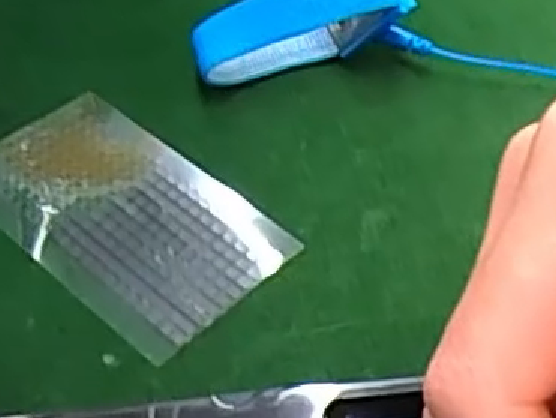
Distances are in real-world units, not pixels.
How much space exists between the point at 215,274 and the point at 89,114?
0.285 feet

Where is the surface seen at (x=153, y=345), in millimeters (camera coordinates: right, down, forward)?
(-36, 39, 289)

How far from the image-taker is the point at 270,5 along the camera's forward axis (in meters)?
0.341

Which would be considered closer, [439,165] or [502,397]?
[502,397]

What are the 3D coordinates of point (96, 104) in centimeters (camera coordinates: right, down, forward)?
(-6.4, -3.7, 35.4)

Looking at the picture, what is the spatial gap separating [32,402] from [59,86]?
0.127m

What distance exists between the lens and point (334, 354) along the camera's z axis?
0.283m

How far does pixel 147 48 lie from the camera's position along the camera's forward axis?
374 mm

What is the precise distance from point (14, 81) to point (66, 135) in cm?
4.0

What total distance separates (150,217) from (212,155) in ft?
0.111

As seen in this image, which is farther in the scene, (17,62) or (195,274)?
(17,62)

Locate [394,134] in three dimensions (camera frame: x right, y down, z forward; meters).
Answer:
(0.040, -0.026, 0.341)

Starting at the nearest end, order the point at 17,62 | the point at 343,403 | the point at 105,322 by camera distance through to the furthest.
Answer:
the point at 343,403 < the point at 105,322 < the point at 17,62

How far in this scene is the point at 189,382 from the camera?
0.280 meters

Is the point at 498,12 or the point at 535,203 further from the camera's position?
the point at 498,12

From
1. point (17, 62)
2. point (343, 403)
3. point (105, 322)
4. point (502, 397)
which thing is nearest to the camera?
point (502, 397)

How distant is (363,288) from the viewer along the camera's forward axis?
29.7 cm

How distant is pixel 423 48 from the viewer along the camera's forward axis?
35.6 cm

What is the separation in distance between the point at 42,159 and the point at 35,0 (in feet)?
0.305

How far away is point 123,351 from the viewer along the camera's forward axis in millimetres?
289

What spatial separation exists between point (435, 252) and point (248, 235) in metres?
0.059

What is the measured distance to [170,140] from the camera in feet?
1.121

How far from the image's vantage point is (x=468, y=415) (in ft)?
0.474
